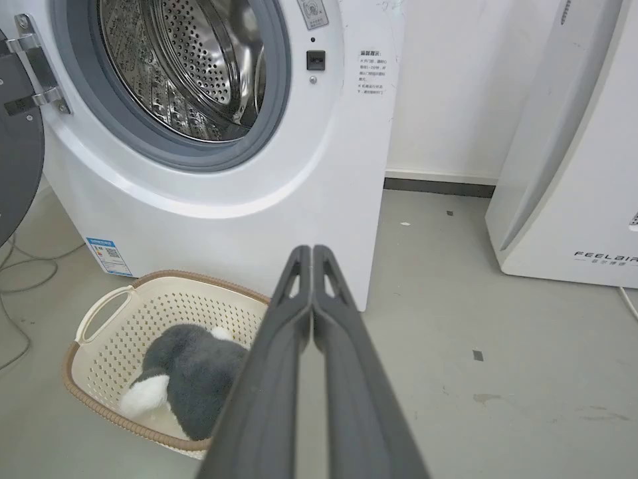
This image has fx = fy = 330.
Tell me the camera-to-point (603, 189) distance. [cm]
Point (603, 189) sits about 56.1 centimeters away.
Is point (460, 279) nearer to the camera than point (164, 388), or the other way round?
Point (164, 388) is closest.
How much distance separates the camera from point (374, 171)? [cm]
I'd say 44.8 centimeters.
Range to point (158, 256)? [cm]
65.6 centimeters, roughly.
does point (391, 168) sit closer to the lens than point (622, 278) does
Nope
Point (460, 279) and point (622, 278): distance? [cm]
Looks like 32.1 centimeters.
